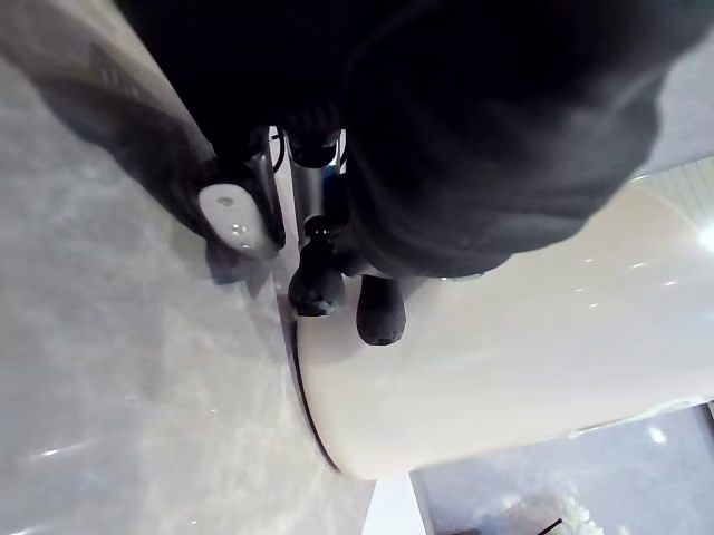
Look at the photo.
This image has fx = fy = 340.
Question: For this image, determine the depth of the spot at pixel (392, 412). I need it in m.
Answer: 0.114

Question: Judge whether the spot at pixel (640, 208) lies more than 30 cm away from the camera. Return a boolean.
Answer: false

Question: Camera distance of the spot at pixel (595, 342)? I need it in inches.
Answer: 4.1

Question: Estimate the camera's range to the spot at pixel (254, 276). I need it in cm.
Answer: 10.1

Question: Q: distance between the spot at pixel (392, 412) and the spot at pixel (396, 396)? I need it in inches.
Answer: 0.2

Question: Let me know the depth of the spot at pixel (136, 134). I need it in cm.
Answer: 6.5

